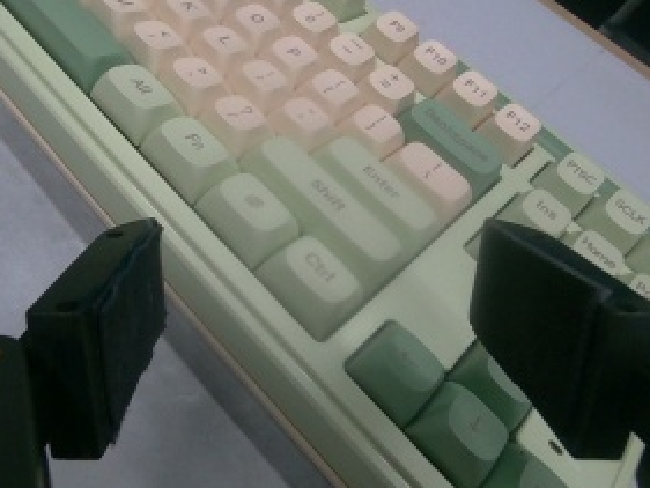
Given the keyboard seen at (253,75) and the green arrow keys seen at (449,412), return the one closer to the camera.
the green arrow keys
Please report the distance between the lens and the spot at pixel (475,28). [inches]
12.5 in
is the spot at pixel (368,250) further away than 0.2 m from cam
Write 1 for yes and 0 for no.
0
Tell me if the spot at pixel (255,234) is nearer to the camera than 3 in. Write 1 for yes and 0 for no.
0
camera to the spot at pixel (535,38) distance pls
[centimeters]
34.2 cm
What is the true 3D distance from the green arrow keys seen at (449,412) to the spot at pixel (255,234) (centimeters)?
5.9 cm
